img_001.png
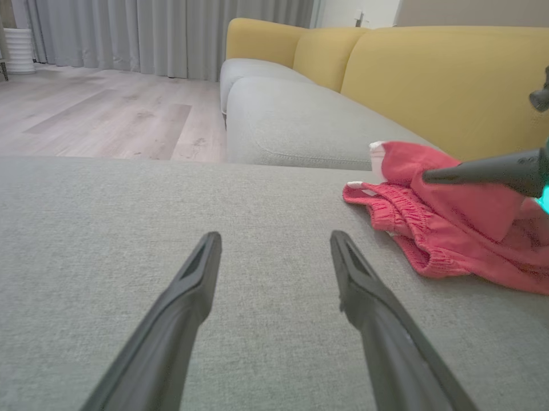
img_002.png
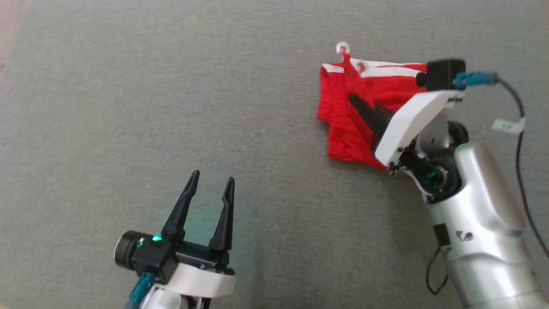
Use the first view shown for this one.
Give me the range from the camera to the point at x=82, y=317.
That's 15.8cm.
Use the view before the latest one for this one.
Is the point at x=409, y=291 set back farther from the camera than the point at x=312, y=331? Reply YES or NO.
YES
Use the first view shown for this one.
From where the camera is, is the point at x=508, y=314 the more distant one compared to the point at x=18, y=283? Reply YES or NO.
YES
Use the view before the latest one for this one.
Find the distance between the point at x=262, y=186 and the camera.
It's 33.3cm away.
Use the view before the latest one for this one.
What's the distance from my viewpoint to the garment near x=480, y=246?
Roughly 22.8cm.
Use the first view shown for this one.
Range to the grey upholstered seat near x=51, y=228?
22.1cm or so.
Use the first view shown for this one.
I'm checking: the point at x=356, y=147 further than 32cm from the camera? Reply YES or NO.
YES
